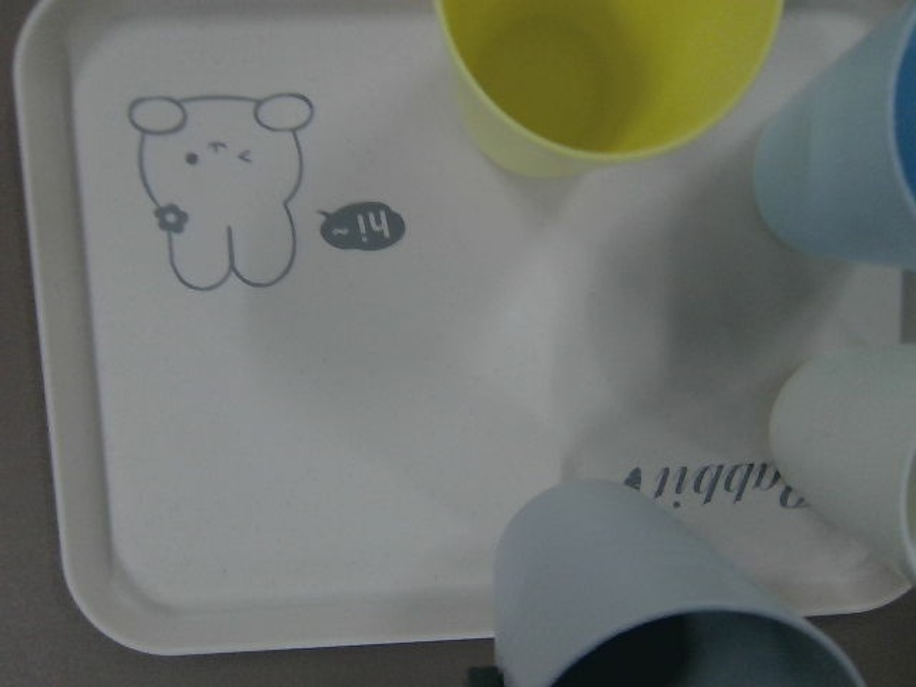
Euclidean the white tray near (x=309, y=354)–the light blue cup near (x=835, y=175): 16.5cm
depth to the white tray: 22.5cm
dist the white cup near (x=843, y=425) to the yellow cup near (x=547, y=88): 13.7cm
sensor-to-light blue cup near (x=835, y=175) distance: 17.5cm
